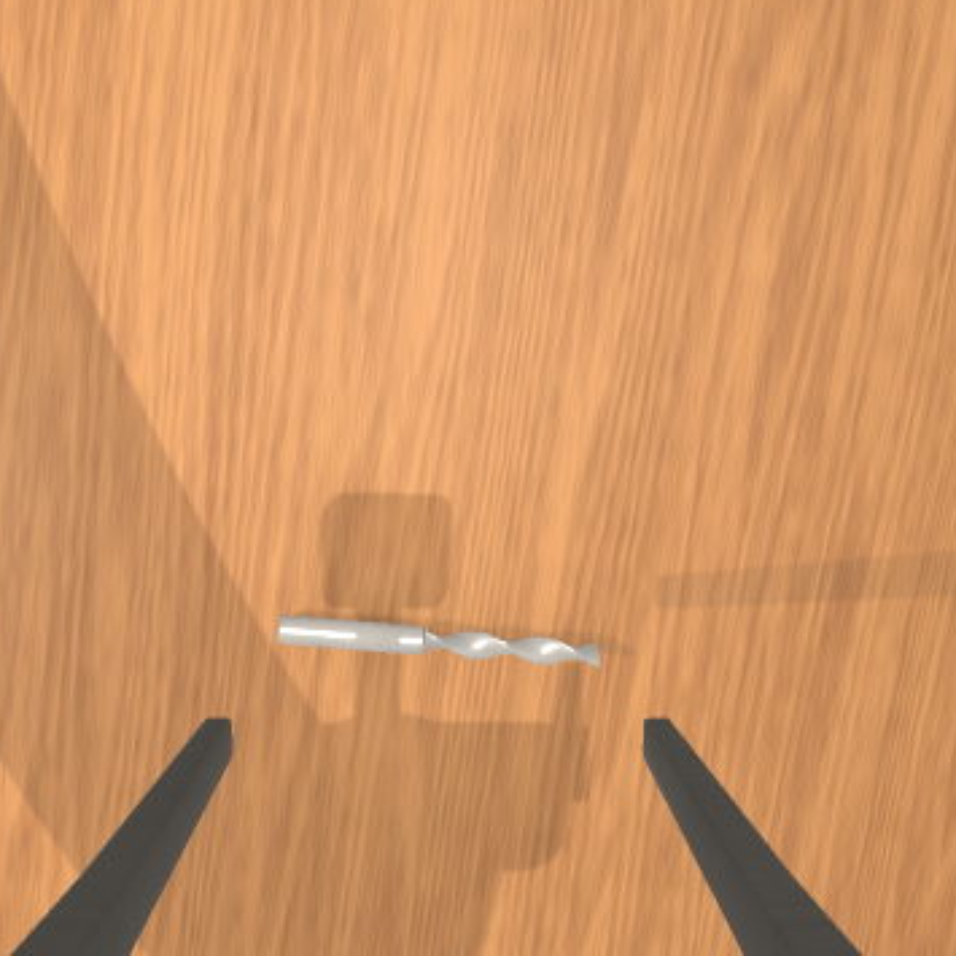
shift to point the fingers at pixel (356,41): 2.6cm to the left / 18.7cm up
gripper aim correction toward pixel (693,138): 8.4cm to the right / 15.9cm up
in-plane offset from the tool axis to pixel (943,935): 18.7cm to the right / 12.5cm down
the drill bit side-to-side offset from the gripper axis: 0.4cm to the left
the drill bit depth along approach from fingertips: 6.7cm
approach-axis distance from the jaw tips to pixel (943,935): 7.8cm
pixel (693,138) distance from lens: 21.5cm
